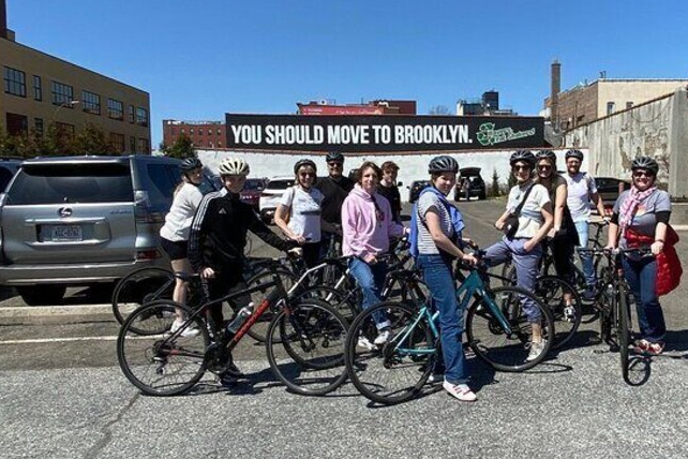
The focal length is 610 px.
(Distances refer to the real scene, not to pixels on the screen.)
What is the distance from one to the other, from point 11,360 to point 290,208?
3.06 meters

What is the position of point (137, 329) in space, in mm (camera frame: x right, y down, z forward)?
(-1622, 791, 4926)

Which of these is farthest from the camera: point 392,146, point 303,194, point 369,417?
point 392,146

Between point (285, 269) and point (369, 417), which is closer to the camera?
point (369, 417)

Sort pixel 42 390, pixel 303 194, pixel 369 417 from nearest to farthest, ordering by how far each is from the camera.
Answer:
1. pixel 369 417
2. pixel 42 390
3. pixel 303 194

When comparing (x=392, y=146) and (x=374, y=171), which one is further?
(x=392, y=146)

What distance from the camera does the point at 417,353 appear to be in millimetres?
4771

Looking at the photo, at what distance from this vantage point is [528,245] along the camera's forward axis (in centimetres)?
547

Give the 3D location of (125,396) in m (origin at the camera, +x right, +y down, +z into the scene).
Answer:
(-1.71, 1.31, 4.93)

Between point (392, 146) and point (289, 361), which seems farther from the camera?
point (392, 146)

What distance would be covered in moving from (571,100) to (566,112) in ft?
5.50

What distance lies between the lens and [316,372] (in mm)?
5191

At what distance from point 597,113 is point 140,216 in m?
65.3

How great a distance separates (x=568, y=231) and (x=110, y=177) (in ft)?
17.3

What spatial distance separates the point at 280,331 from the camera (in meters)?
5.13

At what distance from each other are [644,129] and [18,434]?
31.7 metres

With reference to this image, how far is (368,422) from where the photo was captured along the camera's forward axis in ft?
13.9

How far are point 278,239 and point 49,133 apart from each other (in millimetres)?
47924

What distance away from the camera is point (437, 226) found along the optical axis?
4.50 metres

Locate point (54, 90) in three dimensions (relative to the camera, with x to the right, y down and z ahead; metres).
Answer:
(-29.54, -14.21, 64.11)

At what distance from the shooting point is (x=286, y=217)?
6.78 metres

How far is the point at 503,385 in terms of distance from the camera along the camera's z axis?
484 cm

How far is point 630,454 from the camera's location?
3.58m
